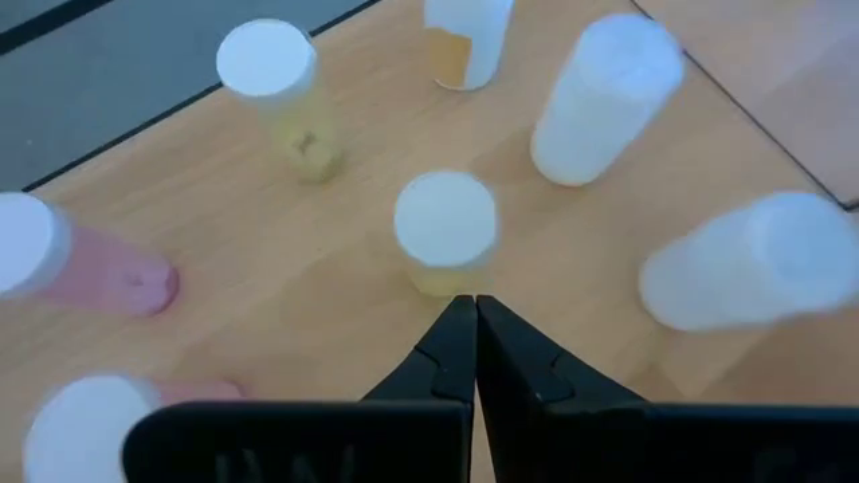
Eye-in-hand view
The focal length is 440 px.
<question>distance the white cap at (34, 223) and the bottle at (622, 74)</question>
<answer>6.4 inches.</answer>
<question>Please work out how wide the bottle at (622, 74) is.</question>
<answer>1.3 inches.</answer>
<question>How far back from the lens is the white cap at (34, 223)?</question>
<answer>4.3 inches.</answer>
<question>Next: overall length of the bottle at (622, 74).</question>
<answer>2.5 inches.</answer>
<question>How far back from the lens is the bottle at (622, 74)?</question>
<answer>4.9 inches.</answer>
